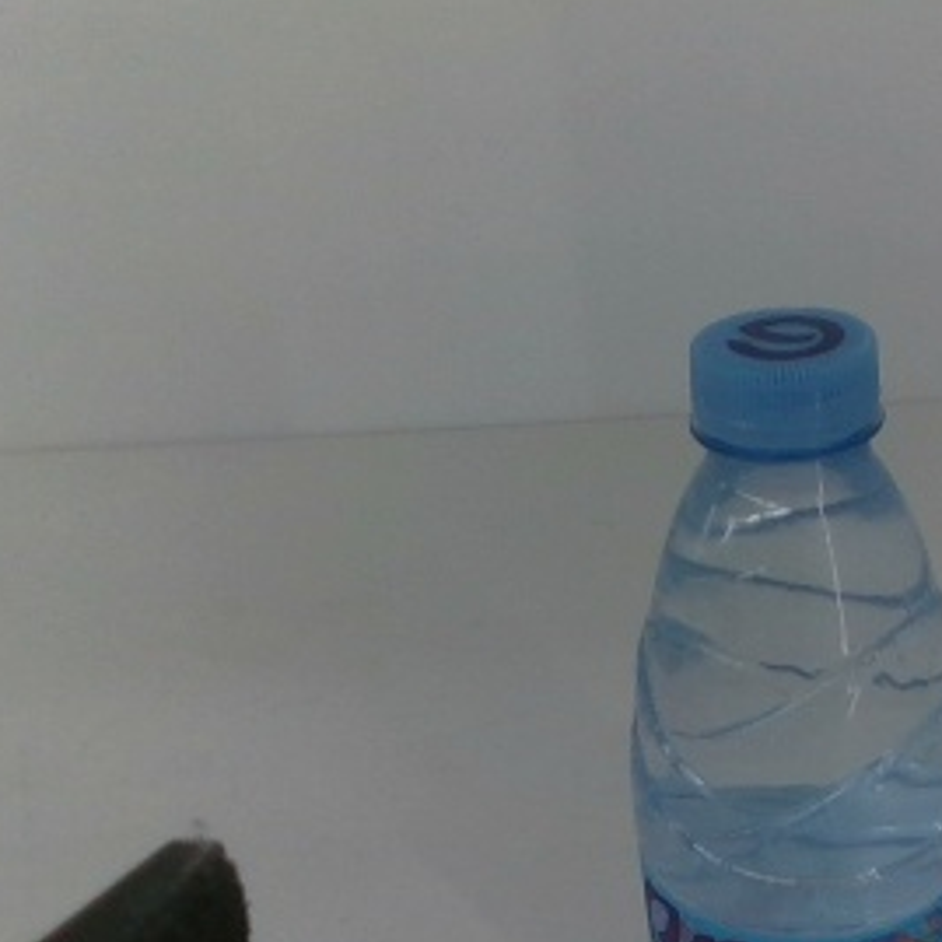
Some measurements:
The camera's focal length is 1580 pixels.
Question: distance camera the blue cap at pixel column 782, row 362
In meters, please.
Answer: about 0.249 meters

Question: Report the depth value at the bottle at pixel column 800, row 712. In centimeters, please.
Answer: about 26.7 centimeters

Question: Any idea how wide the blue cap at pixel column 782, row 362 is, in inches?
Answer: about 1.2 inches

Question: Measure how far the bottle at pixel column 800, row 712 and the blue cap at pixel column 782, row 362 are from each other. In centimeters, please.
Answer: about 6.0 centimeters

